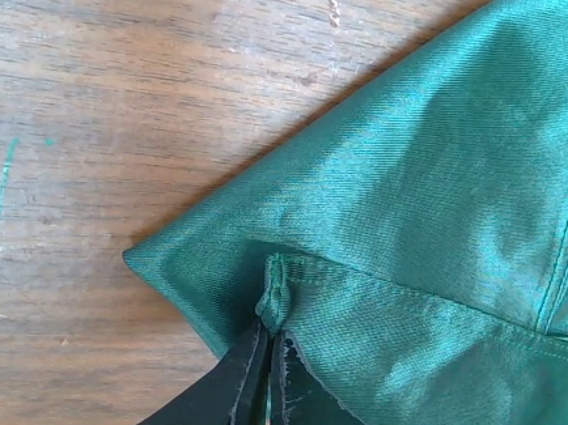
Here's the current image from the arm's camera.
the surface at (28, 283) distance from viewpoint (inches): 6
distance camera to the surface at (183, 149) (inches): 6
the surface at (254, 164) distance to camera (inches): 6
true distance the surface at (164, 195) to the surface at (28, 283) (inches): 2
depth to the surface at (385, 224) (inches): 6
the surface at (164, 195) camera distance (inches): 6
